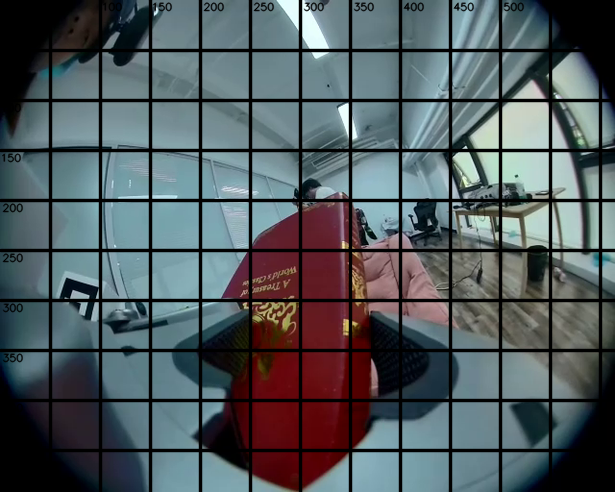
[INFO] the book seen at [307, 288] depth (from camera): 3.5in
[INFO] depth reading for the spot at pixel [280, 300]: 3.7in
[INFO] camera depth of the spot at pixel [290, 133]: 108.1in
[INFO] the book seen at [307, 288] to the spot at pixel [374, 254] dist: 36.3in
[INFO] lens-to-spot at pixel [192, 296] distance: 38.9in
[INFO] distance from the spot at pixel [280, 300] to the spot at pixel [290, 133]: 143.8in
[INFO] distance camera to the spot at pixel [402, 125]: 98.9in
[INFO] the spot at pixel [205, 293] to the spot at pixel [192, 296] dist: 4.6in
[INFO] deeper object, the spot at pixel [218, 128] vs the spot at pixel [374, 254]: The spot at pixel [218, 128]
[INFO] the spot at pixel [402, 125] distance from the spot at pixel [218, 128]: 150.8in
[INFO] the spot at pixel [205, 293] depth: 42.8in
